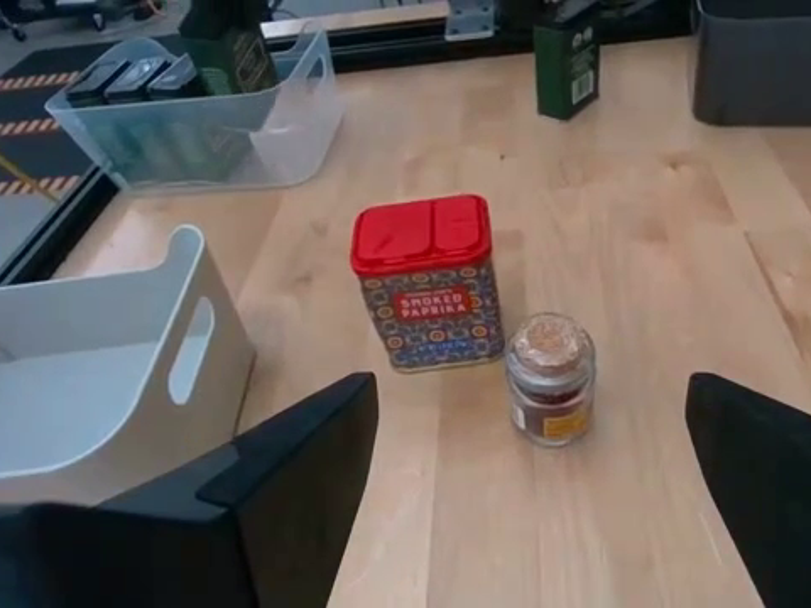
Prompt: If the camera pans left, will the round jar drift toward the middle of the frame?
Response: no

Prompt: If the goal is to get the round jar nearer the photo's vertical midline, should I tap its right or left side?
Response: right

Prompt: Assuming x increases rightward, does the dark black container at (806, 61) have a larger x-coordinate than the image's centre pixel?
Response: yes

